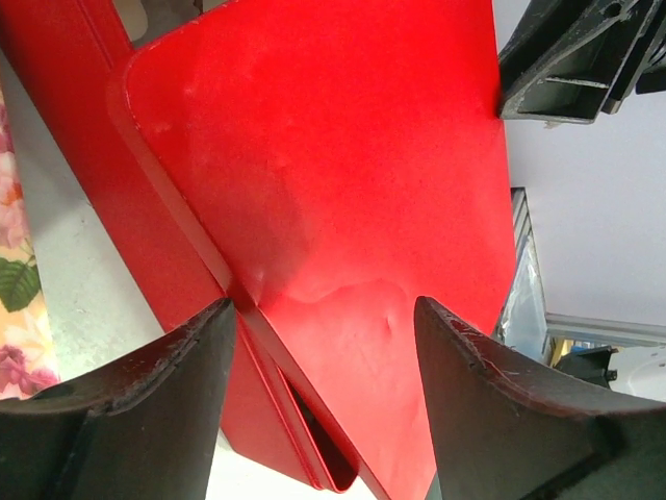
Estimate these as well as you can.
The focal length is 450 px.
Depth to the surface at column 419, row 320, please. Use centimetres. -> Close to 13.9 centimetres.
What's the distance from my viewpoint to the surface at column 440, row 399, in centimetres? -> Estimated at 11.5 centimetres.
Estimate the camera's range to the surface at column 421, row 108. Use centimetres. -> 19.8 centimetres.
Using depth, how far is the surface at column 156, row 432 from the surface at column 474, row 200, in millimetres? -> About 210 millimetres, straight-line.
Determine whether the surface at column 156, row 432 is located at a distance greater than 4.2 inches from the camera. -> Nope.
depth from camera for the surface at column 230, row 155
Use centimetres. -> Approximately 12.5 centimetres.
